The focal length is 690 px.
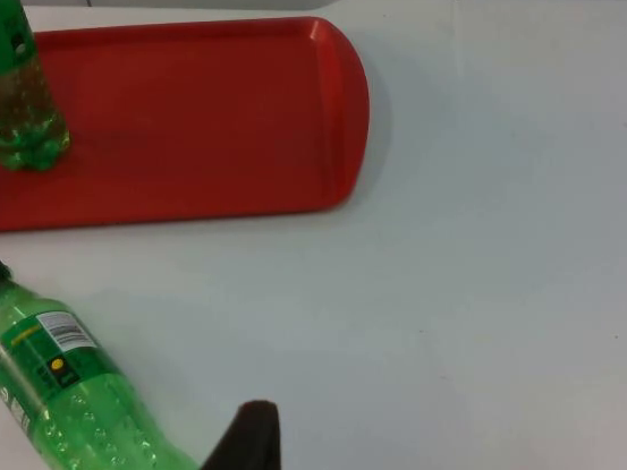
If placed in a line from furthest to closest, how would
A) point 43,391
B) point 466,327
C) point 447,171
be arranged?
point 447,171, point 466,327, point 43,391

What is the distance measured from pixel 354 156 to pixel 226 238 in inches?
4.69

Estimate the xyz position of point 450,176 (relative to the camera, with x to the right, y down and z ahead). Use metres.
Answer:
(0.108, -0.047, 0.549)

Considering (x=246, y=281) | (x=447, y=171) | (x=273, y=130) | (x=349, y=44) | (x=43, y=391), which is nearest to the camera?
(x=43, y=391)

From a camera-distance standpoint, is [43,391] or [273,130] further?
[273,130]

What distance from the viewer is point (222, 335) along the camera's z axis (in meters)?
0.456

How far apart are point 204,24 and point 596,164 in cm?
38.2

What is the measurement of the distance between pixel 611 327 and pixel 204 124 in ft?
1.171

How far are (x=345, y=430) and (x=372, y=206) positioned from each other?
18.6 cm

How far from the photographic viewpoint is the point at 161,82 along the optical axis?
2.095 feet

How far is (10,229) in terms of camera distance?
52.2 cm

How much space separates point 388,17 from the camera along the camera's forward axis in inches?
27.66

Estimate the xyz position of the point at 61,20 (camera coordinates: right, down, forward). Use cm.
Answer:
(-25.7, -21.9, 72.0)

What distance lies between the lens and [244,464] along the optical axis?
0.090m

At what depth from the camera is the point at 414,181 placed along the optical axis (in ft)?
1.793

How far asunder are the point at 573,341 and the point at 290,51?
1.235 feet

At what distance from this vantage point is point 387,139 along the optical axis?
580 mm

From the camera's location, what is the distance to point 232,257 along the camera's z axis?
0.501m

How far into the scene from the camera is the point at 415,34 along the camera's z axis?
680 mm

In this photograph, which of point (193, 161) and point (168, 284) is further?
point (193, 161)

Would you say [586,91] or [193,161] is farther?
[586,91]

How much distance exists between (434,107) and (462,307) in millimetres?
215

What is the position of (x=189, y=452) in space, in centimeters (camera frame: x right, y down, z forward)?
(-7.3, 12.8, 40.4)
